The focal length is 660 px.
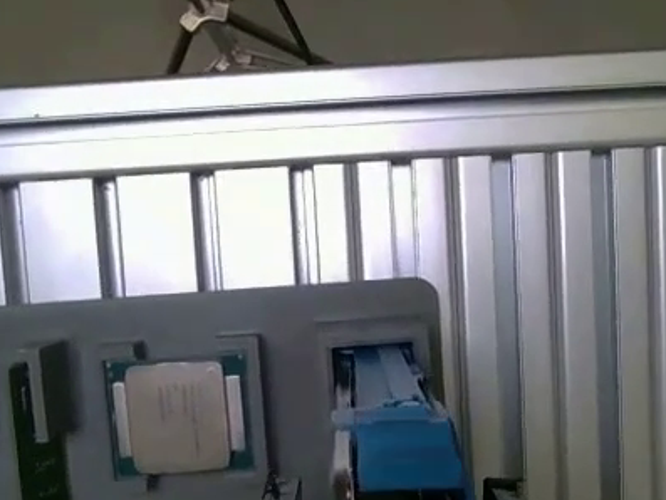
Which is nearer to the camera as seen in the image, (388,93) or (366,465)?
(366,465)

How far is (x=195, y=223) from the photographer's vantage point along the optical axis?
10.46 inches

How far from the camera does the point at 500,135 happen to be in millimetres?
263

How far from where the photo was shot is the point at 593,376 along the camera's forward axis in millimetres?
262

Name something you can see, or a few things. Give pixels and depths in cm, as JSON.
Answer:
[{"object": "green memory stick", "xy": [42, 479], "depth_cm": 24.2}, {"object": "small square silver chip", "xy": [176, 415], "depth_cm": 24.3}]

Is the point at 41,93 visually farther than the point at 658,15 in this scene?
No

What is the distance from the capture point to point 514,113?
10.46 inches

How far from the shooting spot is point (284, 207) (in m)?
0.265

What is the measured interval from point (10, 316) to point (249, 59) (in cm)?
68.9

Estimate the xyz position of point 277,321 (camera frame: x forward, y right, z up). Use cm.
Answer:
(25.6, -2.2, -2.8)

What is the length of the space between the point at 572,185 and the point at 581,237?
0.021 m

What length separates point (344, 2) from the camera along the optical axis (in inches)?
41.13

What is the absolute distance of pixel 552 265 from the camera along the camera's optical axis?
0.264 m

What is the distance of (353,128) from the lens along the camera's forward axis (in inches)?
10.41

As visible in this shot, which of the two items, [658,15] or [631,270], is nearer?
[631,270]

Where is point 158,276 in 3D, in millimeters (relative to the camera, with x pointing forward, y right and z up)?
(265, -70, -11)

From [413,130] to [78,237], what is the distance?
14.1 cm

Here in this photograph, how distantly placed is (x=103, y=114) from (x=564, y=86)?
0.183m
